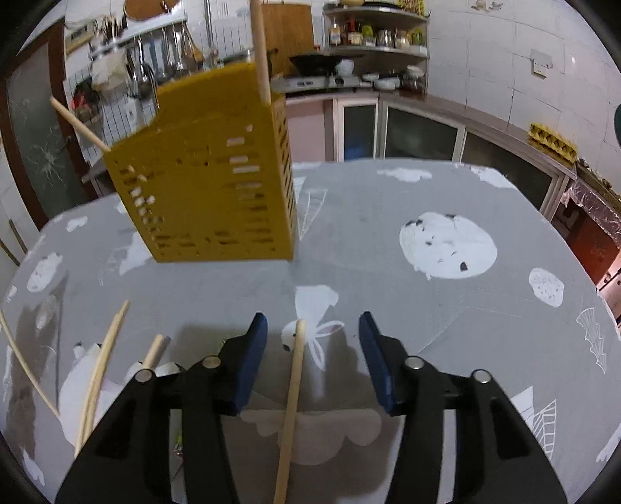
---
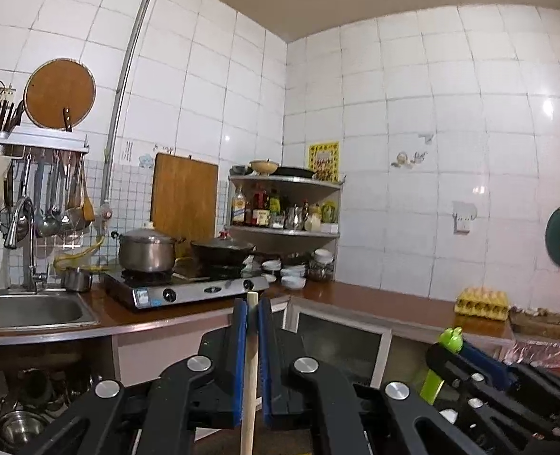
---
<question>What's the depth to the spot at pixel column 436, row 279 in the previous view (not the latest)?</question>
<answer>About 0.178 m</answer>
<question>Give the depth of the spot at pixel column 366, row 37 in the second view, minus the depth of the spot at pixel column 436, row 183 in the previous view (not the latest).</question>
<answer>1.544 m</answer>
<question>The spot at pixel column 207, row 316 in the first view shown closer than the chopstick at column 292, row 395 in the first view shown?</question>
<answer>No</answer>
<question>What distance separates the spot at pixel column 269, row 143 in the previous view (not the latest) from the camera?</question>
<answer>About 0.139 m</answer>
